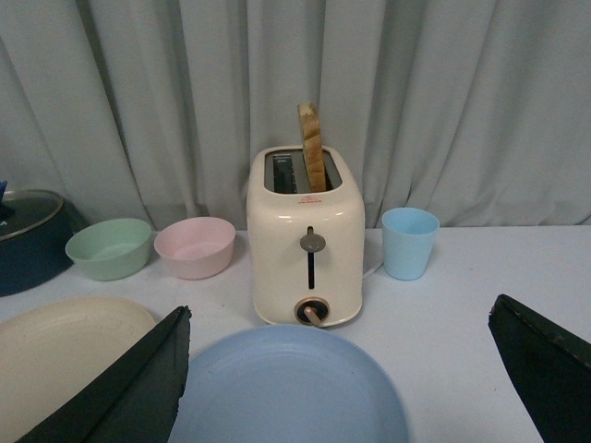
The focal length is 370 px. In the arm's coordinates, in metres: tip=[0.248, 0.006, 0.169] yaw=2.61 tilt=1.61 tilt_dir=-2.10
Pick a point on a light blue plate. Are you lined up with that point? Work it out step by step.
Light blue plate: pixel (285, 392)
Where the gripper would land if lowered vertically: below the picture
Offset right in the picture ≈ -0.027 m
Offset up in the picture ≈ 0.170 m
Picture right, in the arm's axes = (cos(yaw), sin(yaw)) = (cos(2.61), sin(2.61)) = (-0.862, 0.507)
Picture up, in the arm's axes = (-sin(yaw), cos(yaw)) = (-0.507, -0.862)
Move = offset right × picture right + offset up × picture up = -0.027 × (-0.862, 0.507) + 0.170 × (-0.507, -0.862) = (-0.063, -0.160) m
Goal = tip + move = (0.248, 0.006) + (-0.063, -0.160) = (0.185, -0.154) m
Length of the move = √((-0.063)² + (-0.160)²) = 0.172 m
Lined up (within 0.02 m)? 0.172 ≥ 0.02, so no
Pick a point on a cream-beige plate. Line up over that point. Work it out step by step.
Cream-beige plate: pixel (66, 355)
Where the gripper would land if lowered vertically: below the picture
Offset right in the picture ≈ -0.280 m
Offset up in the picture ≈ 0.219 m
Picture right, in the arm's axes = (cos(yaw), sin(yaw)) = (cos(2.61), sin(2.61)) = (-0.862, 0.507)
Picture up, in the arm's axes = (-sin(yaw), cos(yaw)) = (-0.507, -0.862)
Move = offset right × picture right + offset up × picture up = -0.280 × (-0.862, 0.507) + 0.219 × (-0.507, -0.862) = (0.130, -0.331) m
Goal = tip + move = (0.248, 0.006) + (0.130, -0.331) = (0.378, -0.325) m
Length of the move = √(0.130² + (-0.331)²) = 0.356 m
Lined up before moving (within 0.02 m)? 0.356 ≥ 0.02, so no
